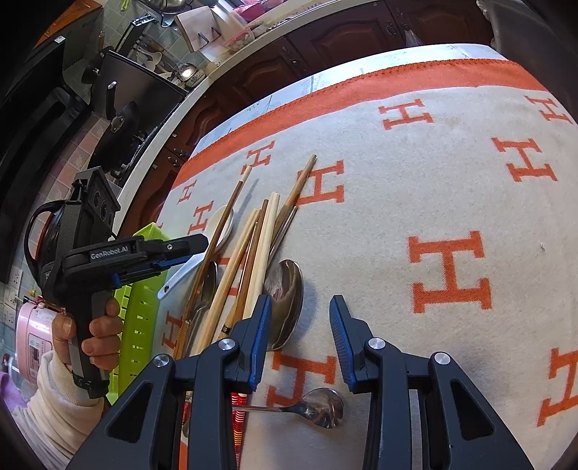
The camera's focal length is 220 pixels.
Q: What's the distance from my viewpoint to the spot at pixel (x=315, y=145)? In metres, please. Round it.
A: 0.20
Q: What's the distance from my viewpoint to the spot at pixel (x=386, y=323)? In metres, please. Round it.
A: 0.11
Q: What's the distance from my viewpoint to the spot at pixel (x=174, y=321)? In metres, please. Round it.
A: 0.22
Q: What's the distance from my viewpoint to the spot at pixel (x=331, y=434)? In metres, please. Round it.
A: 0.09
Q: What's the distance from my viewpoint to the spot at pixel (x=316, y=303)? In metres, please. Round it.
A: 0.14
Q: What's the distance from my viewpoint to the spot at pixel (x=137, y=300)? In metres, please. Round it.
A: 0.22
